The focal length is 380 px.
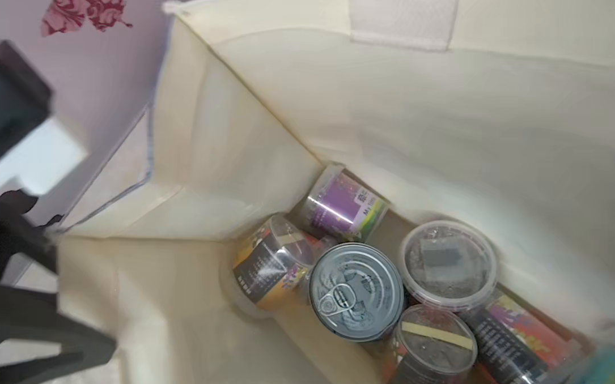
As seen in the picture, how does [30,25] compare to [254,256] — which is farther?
[30,25]

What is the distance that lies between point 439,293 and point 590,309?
9.6cm

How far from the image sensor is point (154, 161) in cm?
19.8

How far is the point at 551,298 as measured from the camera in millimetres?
343

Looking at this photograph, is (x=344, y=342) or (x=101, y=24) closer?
(x=344, y=342)

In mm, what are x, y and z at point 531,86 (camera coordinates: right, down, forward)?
(89, -40, 186)

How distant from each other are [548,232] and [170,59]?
26.3 centimetres

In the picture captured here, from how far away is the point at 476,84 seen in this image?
0.649ft

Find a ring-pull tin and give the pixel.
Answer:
(353, 293)

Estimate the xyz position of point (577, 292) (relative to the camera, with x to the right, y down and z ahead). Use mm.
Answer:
(187, 69, 328)

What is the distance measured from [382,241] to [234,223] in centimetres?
14.8

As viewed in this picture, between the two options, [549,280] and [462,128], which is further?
[549,280]

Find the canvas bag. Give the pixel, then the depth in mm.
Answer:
(509, 154), 241 mm

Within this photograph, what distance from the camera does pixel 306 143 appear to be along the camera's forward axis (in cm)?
34.6

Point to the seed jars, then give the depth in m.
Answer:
(450, 262), 0.348 m

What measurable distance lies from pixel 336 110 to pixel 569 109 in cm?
12.6

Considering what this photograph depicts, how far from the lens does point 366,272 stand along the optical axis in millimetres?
342

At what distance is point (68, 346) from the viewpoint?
0.169m

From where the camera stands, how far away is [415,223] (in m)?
0.390

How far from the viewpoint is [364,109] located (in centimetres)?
26.2
